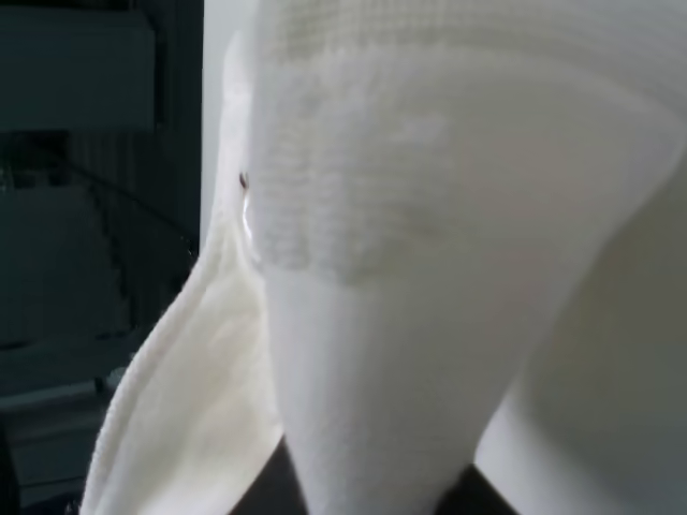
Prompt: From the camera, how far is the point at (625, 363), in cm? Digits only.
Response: 17.2

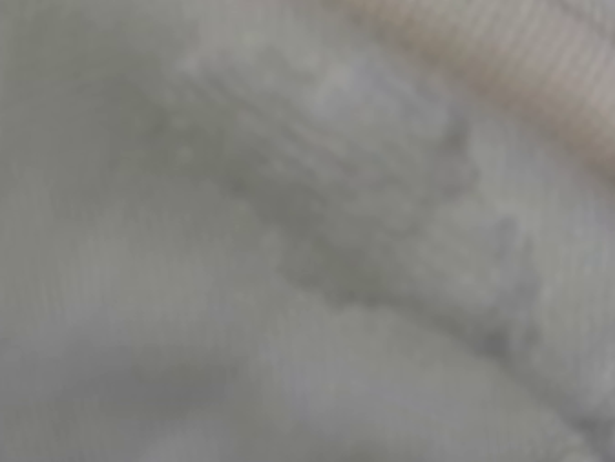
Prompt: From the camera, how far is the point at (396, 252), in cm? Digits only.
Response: 10.4

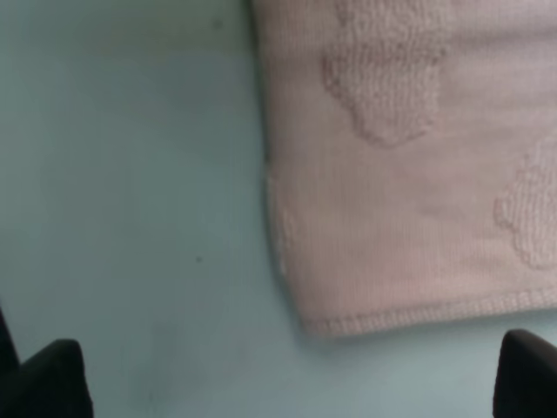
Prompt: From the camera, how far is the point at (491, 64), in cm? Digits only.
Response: 14.5

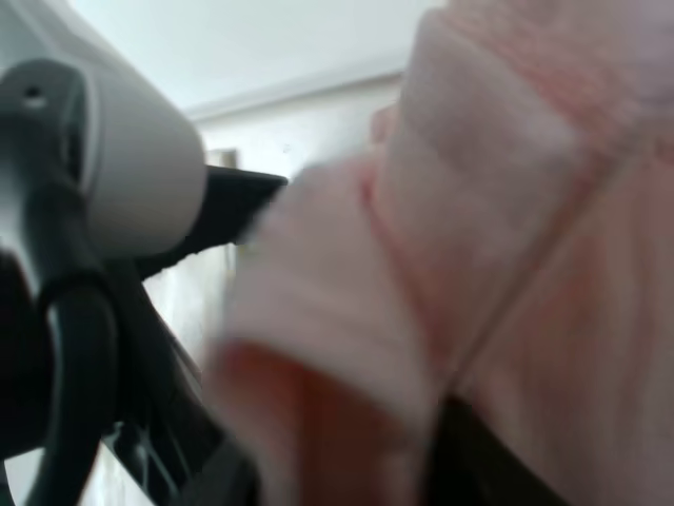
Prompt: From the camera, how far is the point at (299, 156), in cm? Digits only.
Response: 24.7

